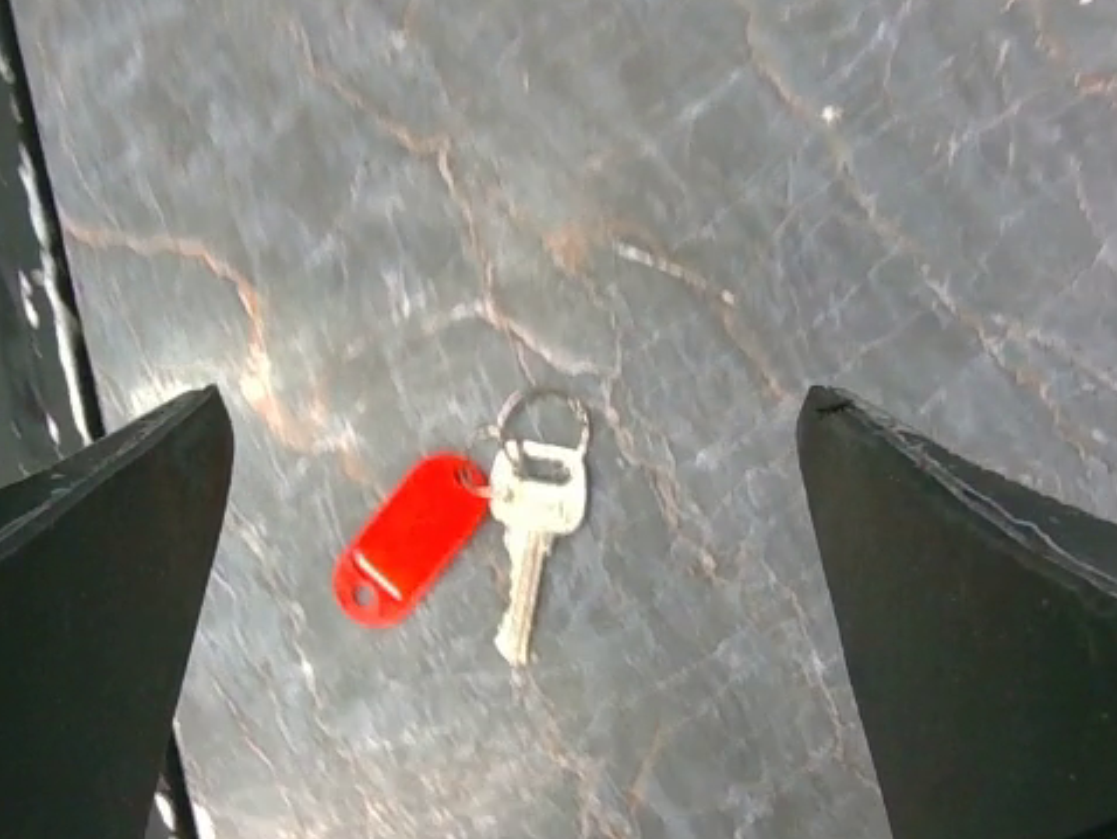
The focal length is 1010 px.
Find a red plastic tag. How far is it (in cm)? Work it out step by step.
Position in the image: (421, 527)
Opposite edges: (349, 616), (473, 463)
Span in pixels = √((473 − 349)² + (616 − 463)²) = 197 px
True span ≈ 4.9 cm
Distance = focal length × true span / span in pixels = 1010 × 4.9 / 197 = 25.1 cm
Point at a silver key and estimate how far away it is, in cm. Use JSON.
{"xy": [538, 508], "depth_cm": 25.4}
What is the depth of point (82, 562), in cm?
10.0
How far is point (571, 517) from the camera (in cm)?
25.2
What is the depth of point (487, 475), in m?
0.258
